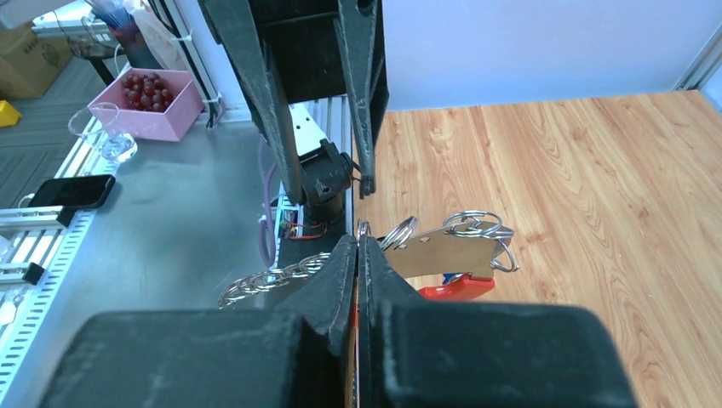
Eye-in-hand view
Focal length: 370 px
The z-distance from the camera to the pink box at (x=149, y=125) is 72 centimetres.
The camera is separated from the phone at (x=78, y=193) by 67 centimetres.
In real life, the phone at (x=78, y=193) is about 15 centimetres long.
